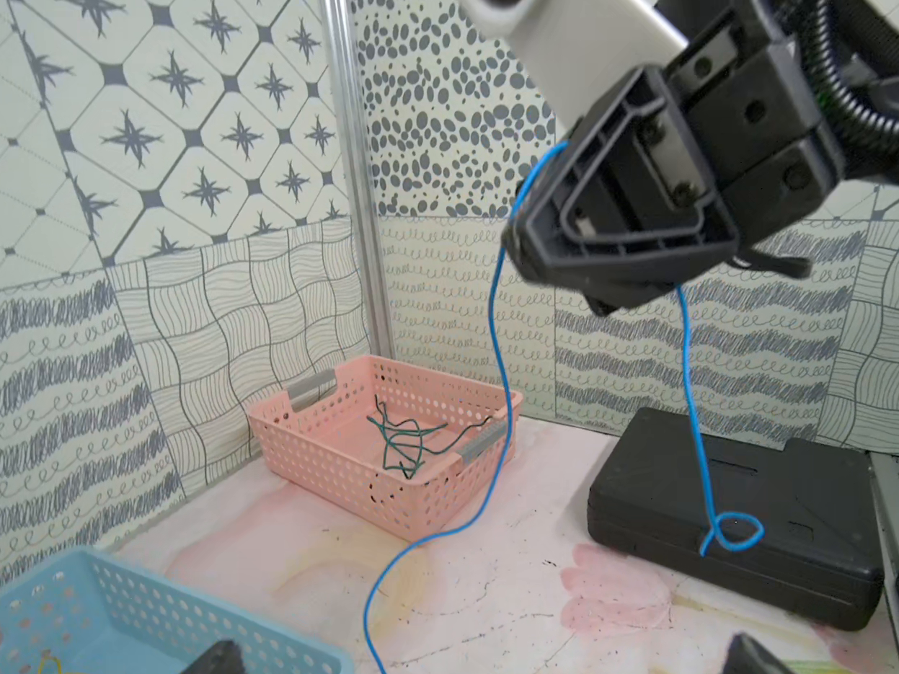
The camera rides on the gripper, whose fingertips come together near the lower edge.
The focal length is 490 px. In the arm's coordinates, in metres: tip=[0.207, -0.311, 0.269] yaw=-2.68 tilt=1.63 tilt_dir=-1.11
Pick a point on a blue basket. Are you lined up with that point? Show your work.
Blue basket: at (220, 608)
Where the gripper would land if it went straight down: below the picture
Gap right in the picture ≈ -0.198 m
Gap up in the picture ≈ 0.189 m
Picture right, in the arm's axes = (cos(yaw), sin(yaw)) = (cos(-2.68), sin(-2.68)) = (-0.895, -0.445)
Picture up, in the arm's axes = (-sin(yaw), cos(yaw)) = (0.445, -0.895)
Move = gap right × picture right + gap up × picture up = -0.198 × (-0.895, -0.445) + 0.189 × (0.445, -0.895) = (0.261, -0.081) m
Target = tip + move = (0.207, -0.311) + (0.261, -0.081) = (0.468, -0.392) m
Distance to move = √(0.261² + (-0.081)²) = 0.273 m
Lined up (within 0.02 m)? 0.273 ≥ 0.02, so no
